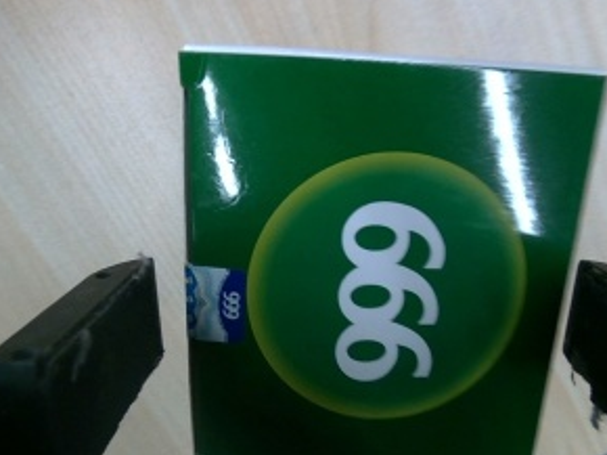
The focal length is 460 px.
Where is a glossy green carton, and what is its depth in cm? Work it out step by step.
Pixel: (386, 170)
Opposite edges: (189, 263), (568, 263)
Span in pixels = 568 − 189 = 379 px
Physical span ≈ 7.5 cm
Distance from the camera = focal length × physical span ÷ span in pixels = 460 × 7.5 ÷ 379 = 9.1 cm
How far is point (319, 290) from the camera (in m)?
0.090
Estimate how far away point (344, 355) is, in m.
0.094
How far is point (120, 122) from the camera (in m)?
0.151
